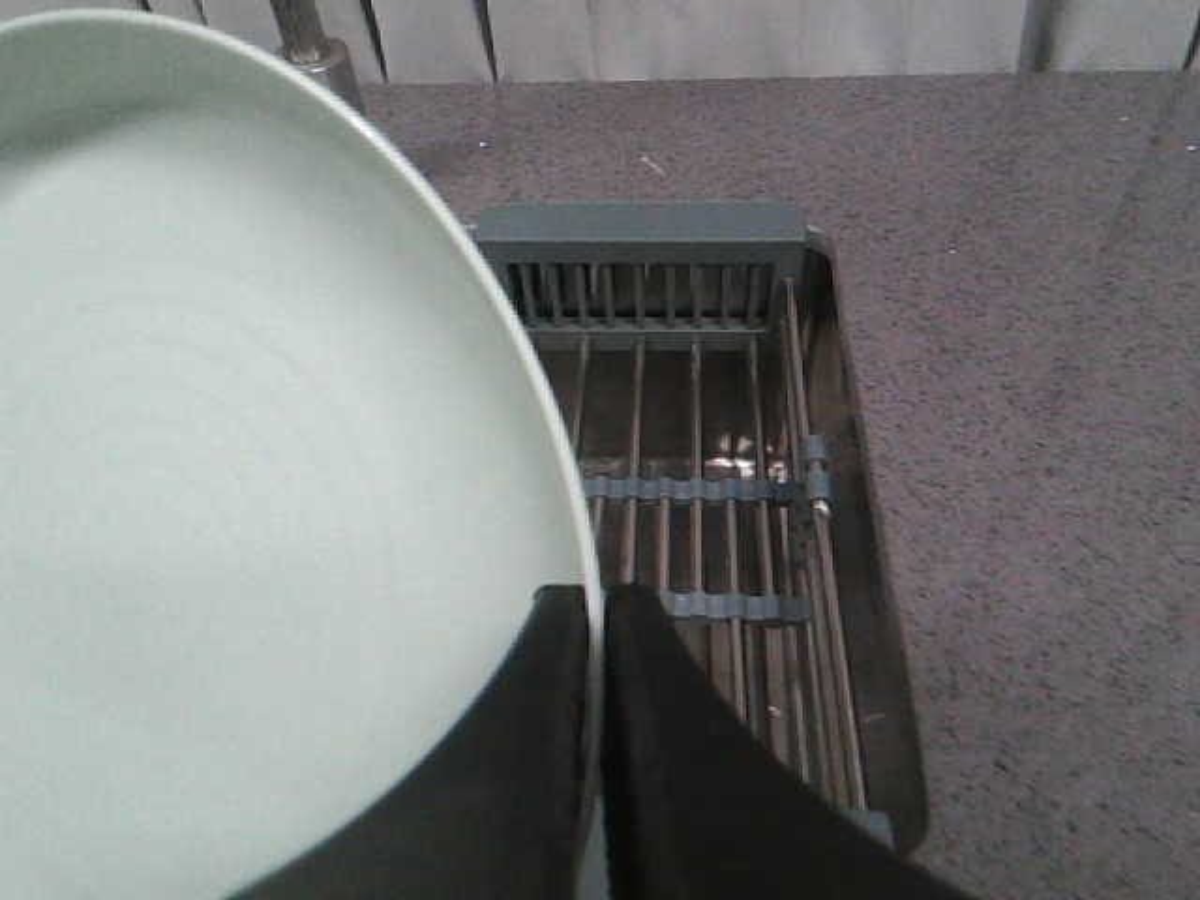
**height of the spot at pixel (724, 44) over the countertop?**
2.0 cm.

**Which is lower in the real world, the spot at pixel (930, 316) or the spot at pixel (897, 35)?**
The spot at pixel (930, 316).

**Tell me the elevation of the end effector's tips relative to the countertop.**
20.9 cm.

